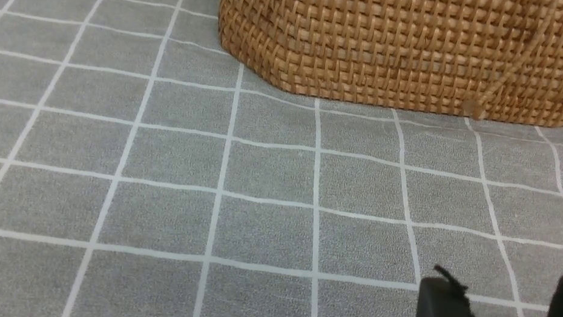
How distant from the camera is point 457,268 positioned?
0.840ft

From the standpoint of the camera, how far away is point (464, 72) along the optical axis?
32.3cm

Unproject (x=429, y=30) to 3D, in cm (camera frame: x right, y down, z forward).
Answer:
(8.2, -7.1, 30.5)

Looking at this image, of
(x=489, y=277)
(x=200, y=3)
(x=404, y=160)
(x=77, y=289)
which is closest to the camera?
(x=77, y=289)

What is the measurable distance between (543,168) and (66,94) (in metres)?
0.276

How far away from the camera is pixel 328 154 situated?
300mm

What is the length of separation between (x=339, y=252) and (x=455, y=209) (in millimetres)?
76

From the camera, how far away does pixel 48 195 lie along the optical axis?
0.244 metres

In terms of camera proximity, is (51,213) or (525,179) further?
(525,179)

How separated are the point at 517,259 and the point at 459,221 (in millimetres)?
33

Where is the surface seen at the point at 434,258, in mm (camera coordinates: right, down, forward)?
(73, 48, 258)

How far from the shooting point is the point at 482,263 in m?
0.262

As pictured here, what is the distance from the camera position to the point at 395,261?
25.2 cm

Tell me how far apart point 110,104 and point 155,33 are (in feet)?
0.257

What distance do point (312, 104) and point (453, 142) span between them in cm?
8.8

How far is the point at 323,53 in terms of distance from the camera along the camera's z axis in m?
0.314

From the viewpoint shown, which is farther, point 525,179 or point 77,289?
point 525,179

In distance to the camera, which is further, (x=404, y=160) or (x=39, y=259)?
(x=404, y=160)

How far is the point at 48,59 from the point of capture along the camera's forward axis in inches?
12.38

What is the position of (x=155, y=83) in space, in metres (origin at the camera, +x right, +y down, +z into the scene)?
(-0.072, -0.042, 0.316)

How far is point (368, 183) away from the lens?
0.944ft

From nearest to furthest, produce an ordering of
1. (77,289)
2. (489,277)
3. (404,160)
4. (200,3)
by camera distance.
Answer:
(77,289) → (489,277) → (404,160) → (200,3)

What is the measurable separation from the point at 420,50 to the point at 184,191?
0.512ft
